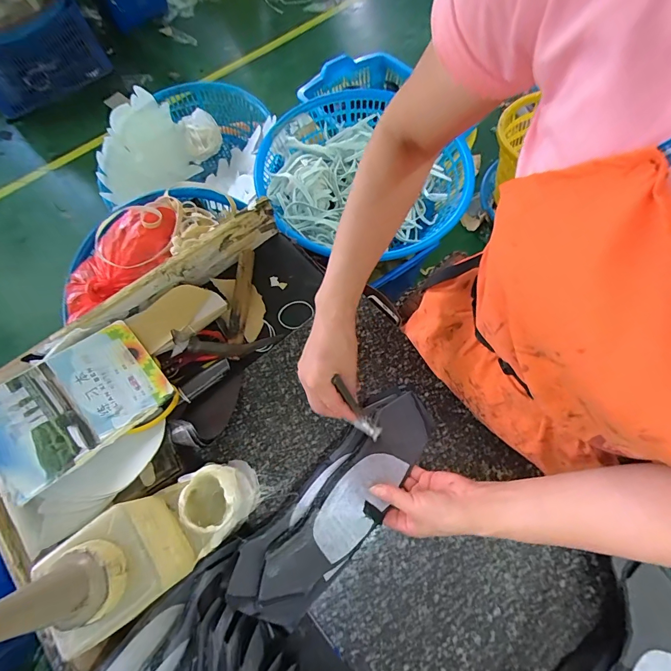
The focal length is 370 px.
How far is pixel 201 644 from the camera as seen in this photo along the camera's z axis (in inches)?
15.41

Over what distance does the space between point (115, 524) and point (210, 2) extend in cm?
233.2

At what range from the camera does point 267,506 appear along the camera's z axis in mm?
499

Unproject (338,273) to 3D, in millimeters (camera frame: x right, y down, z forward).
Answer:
(4, -68, 409)

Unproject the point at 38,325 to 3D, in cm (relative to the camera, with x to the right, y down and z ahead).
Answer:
(-114.2, -3.8, 143.4)

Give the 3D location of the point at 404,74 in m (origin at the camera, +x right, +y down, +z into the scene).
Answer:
(0.234, -0.887, 1.265)

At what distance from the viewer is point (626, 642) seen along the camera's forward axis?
1.309ft

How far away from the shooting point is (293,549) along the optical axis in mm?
444

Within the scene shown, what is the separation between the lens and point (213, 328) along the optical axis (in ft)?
1.974

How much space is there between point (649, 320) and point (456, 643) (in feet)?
1.509

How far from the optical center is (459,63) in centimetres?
25.1

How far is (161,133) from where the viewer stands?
1.129 m

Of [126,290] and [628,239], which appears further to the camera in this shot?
[126,290]

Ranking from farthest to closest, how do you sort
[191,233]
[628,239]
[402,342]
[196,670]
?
[191,233]
[402,342]
[196,670]
[628,239]

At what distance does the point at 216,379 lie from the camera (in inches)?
21.74

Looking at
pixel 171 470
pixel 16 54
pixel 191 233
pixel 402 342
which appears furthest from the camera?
pixel 16 54

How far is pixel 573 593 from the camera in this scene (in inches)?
18.05

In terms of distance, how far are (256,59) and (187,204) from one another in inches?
52.61

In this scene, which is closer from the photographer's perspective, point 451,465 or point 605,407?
point 605,407

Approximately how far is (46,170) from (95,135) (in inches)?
10.24

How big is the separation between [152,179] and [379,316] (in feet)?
2.979

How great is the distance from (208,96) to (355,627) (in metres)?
1.310

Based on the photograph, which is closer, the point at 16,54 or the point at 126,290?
the point at 126,290
